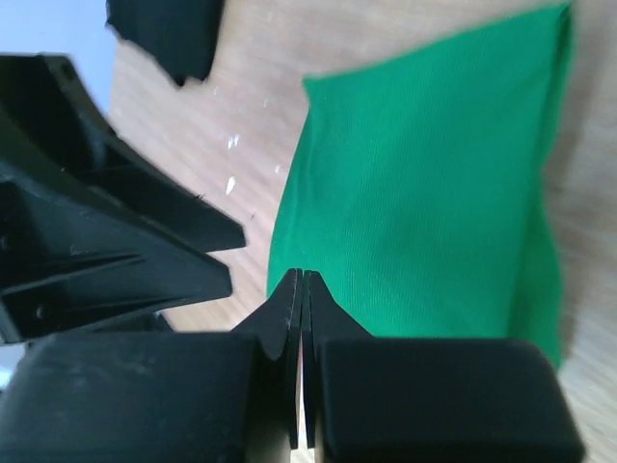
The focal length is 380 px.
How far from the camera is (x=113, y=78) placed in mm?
558

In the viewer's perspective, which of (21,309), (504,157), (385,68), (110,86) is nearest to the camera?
(21,309)

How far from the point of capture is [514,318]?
0.172 meters

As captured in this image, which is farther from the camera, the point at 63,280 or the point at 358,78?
the point at 358,78

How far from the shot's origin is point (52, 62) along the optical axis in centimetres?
16.1

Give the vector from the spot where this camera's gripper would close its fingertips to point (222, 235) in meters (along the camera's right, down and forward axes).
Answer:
(-0.041, -0.016, 0.041)

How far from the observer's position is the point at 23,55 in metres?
0.156

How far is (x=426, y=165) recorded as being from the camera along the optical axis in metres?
0.188

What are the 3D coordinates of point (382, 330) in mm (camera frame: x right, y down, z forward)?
(40, 55, 207)

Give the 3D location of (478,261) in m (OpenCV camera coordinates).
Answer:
(0.077, 0.014, 0.171)

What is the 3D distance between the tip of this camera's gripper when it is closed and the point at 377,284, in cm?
7.2

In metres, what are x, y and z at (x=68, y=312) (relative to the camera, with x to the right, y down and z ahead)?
(-0.096, 0.032, 0.149)

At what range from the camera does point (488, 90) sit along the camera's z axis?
0.570 ft

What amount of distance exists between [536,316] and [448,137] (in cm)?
9.7

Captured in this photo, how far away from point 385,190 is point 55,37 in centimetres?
59.5

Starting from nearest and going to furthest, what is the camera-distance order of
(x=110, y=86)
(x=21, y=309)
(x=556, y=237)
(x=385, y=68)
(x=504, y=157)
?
(x=21, y=309), (x=504, y=157), (x=556, y=237), (x=385, y=68), (x=110, y=86)

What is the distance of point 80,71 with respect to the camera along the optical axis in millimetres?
585

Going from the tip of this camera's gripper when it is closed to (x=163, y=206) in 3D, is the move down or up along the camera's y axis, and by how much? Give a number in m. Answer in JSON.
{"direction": "up", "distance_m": 0.030}

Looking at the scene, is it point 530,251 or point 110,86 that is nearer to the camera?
point 530,251

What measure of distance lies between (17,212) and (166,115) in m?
0.354

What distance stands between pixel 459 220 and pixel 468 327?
0.050 meters

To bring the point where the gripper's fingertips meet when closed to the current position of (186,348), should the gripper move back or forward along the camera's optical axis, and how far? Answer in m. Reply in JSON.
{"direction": "back", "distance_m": 0.115}

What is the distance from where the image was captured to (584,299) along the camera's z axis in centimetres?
18.0

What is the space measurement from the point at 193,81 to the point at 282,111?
151 mm

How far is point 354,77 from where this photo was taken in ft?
0.781

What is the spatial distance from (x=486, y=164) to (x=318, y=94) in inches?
5.49

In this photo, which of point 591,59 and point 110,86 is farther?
point 110,86
